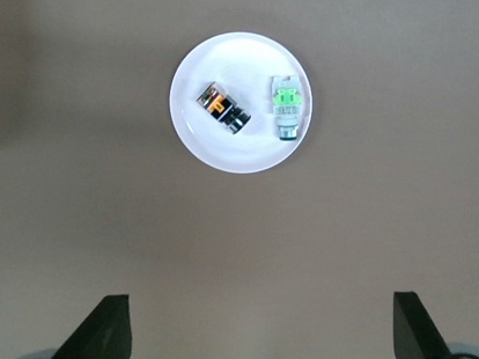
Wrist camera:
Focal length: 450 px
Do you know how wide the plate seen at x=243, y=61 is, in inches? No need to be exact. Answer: 7
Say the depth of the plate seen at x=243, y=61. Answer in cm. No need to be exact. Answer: 58
